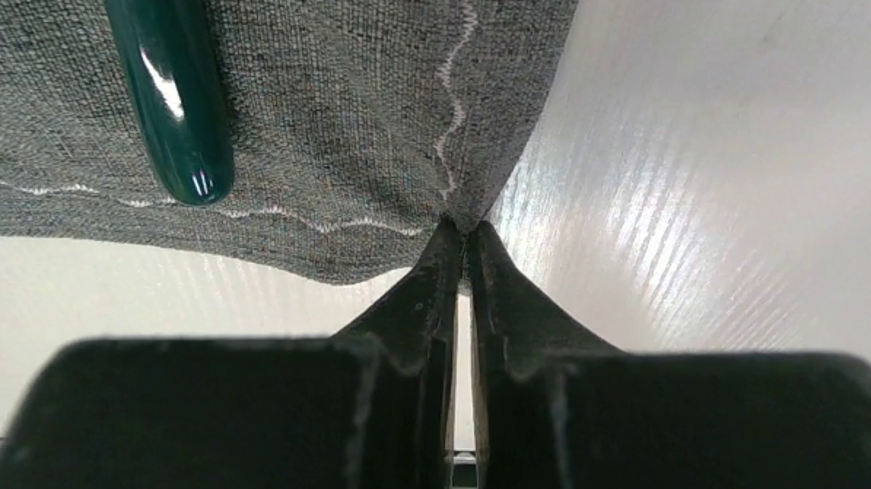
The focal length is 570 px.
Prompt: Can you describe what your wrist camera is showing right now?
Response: My two dark gripper fingers are at the corner of a grey cloth with wavy, light-coloured stitching near its edges. A glossy, dark green, elongated object lies on the cloth, running out of view at the top. The cloth is spread on a pale, smooth surface that reflects some light.

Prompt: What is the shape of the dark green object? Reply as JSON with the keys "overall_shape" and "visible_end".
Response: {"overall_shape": "elongated", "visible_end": "rounded"}

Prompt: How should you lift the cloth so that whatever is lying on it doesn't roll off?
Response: Slowly and gently, keeping it level.

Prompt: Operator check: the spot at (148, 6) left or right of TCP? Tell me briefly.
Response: Left!

